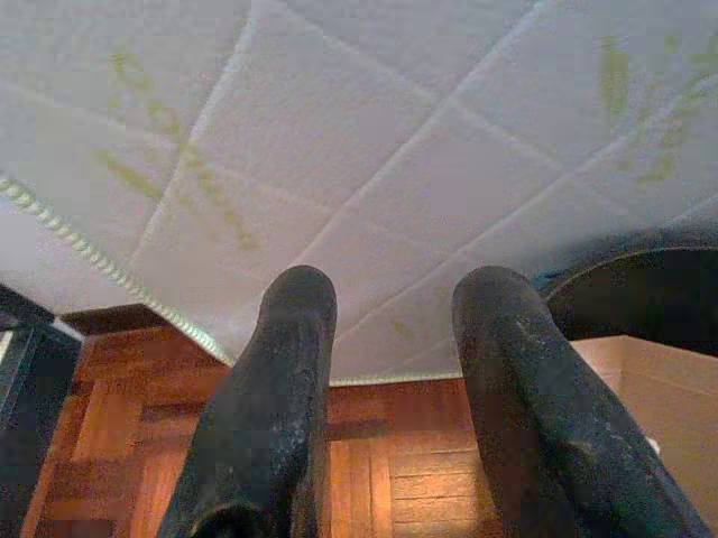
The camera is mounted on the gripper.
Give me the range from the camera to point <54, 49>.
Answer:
Point <54, 49> sits 21 cm from the camera.
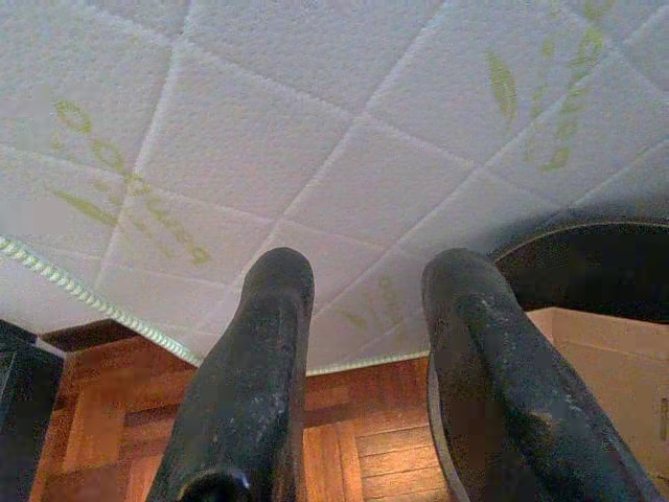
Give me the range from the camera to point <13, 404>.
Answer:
Point <13, 404> sits 68 cm from the camera.
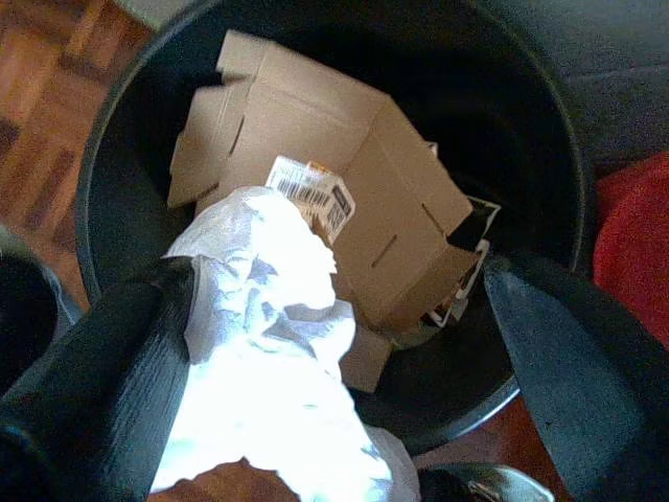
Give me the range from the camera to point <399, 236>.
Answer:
Point <399, 236> sits 32 cm from the camera.
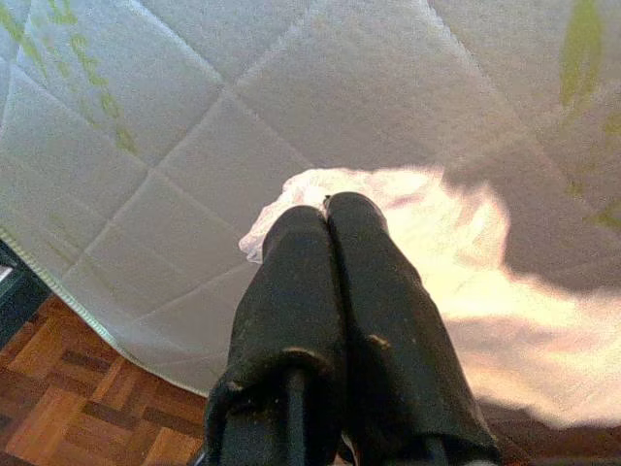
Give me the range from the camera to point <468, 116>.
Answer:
Point <468, 116> sits 18 cm from the camera.
